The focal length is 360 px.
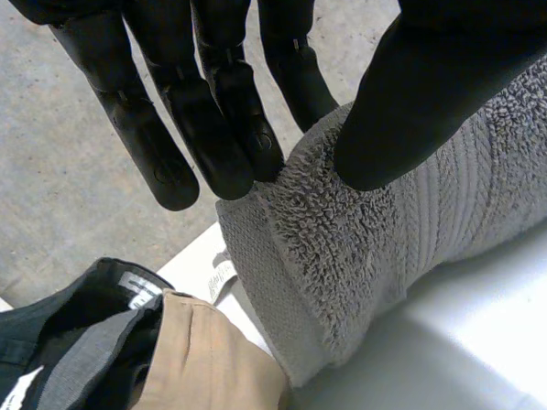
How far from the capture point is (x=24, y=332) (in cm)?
22.9

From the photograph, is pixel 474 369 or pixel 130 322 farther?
pixel 130 322

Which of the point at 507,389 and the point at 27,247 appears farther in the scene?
the point at 27,247

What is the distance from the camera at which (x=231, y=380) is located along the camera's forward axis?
7.61 inches

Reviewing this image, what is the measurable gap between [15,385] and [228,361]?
0.391 ft

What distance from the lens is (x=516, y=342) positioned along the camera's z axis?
0.526 feet

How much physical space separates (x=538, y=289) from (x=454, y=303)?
0.127ft

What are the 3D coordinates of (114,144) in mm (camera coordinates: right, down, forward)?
(-256, -98, 577)

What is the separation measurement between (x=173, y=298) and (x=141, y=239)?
1.183 ft

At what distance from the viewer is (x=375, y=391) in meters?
0.177

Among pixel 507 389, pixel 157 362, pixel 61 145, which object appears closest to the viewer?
pixel 507 389

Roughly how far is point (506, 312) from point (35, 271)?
2.102 ft

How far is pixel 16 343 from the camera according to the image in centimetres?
22.2

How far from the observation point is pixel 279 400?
0.561ft

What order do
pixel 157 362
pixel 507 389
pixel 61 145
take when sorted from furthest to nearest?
1. pixel 61 145
2. pixel 157 362
3. pixel 507 389

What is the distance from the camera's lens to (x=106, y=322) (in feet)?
0.818

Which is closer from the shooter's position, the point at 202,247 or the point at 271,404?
the point at 271,404

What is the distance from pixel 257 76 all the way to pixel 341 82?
0.165 metres

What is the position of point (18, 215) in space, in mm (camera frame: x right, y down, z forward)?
(-397, 16, 554)

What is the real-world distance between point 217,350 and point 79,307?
0.137 meters

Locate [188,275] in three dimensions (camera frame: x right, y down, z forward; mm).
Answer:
(-122, 100, 513)

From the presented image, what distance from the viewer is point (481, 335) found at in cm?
17.2

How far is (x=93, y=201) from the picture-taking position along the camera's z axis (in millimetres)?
582
